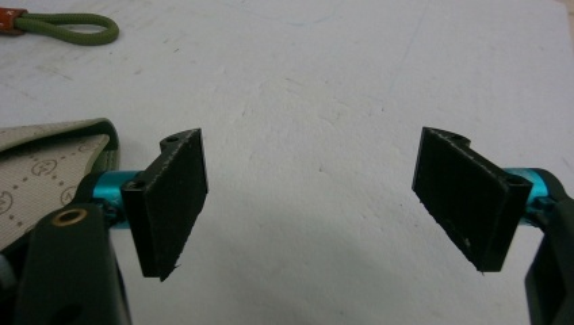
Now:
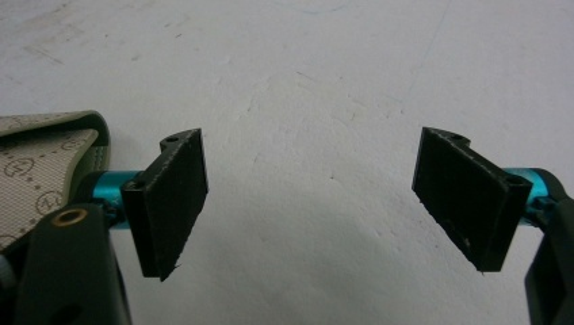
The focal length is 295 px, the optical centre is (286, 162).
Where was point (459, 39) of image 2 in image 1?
[435, 43]
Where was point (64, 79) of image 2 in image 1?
[74, 93]
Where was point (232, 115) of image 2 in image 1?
[228, 119]
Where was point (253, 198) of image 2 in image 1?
[250, 190]
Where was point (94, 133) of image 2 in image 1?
[106, 137]
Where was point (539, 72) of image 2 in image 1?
[508, 70]
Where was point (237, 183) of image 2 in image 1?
[235, 178]
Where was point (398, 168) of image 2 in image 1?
[380, 159]
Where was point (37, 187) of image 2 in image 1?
[60, 183]
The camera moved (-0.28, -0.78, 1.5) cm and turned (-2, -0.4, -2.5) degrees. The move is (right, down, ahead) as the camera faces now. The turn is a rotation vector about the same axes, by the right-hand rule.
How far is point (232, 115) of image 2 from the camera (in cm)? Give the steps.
Match in image 1: (228, 119)
Lens distortion: small
With the camera's turn undone = (228, 119) rotated by (2, 0.4, 2.5) degrees = (232, 106)
Parallax in y = 106 - 115 = -9 px, too small to triangulate
Depth ≈ 15.6 cm
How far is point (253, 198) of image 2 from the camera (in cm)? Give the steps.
Match in image 1: (250, 190)
Lens distortion: small
With the camera's turn undone = (250, 190) rotated by (2, 0.4, 2.5) degrees = (251, 178)
Parallax in y = 178 - 198 = -20 px
Pixels from centre = 178 - 162 = 16 px
Depth = (focal length · move down - pixels from centre · move ahead) / parallax = (295 · (-0.78) - 16 · 1.5) / (-20) = (-230.1 - 24) / (-20) = -254.1 / (-20) = 12.7 cm
